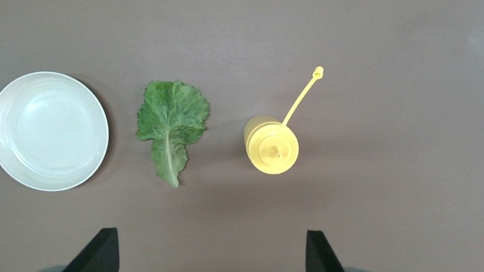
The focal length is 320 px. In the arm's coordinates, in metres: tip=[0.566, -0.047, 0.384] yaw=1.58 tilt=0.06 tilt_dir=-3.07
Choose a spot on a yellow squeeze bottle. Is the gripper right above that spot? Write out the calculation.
Yellow squeeze bottle: at (272, 146)
Where the gripper would land: (229, 143)
Gap right in the image ≈ 0.054 m
Gap up in the image ≈ 0.017 m
Image right, in the arm's axes = (cos(yaw), sin(yaw)) = (cos(1.58), sin(1.58)) = (-0.009, 1.000)
Image up, in the arm's axes = (-sin(yaw), cos(yaw)) = (-1.000, -0.009)
Move = gap right · image right + gap up · image up = 0.054 · (-0.009, 1.000) + 0.017 · (-1.000, -0.009) = (-0.017, 0.054) m
Goal = tip + move = (0.566, -0.047) + (-0.017, 0.054) = (0.549, 0.007) m
Distance to move = √((-0.017)² + 0.054²) = 0.057 m
Lined up (within 0.02 m)? 0.057 ≥ 0.02, so no
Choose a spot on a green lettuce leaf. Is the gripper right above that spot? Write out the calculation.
Green lettuce leaf: at (173, 121)
Where the gripper would land: (229, 143)
Gap right in the image ≈ -0.092 m
Gap up in the image ≈ 0.040 m
Image right, in the arm's axes = (cos(yaw), sin(yaw)) = (cos(1.58), sin(1.58)) = (-0.009, 1.000)
Image up, in the arm's axes = (-sin(yaw), cos(yaw)) = (-1.000, -0.009)
Move = gap right · image right + gap up · image up = -0.092 · (-0.009, 1.000) + 0.040 · (-1.000, -0.009) = (-0.039, -0.092) m
Goal = tip + move = (0.566, -0.047) + (-0.039, -0.092) = (0.527, -0.139) m
Distance to move = √((-0.039)² + (-0.092)²) = 0.100 m
Lined up (within 0.02 m)? 0.100 ≥ 0.02, so no
